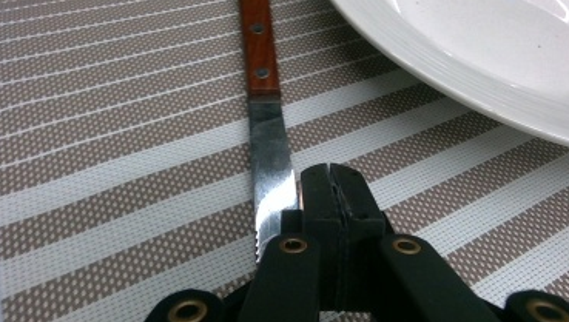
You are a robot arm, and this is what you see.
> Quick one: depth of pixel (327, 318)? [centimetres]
8.0 centimeters
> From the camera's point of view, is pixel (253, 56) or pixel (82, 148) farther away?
Pixel (253, 56)
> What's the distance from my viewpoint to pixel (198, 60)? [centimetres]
14.7 centimeters
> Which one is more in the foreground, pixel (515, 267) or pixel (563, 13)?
Pixel (515, 267)
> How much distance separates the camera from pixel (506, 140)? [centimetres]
13.3 centimeters
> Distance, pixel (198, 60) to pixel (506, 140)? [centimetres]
13.4 centimeters
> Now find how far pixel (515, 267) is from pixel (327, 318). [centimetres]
7.0 centimeters
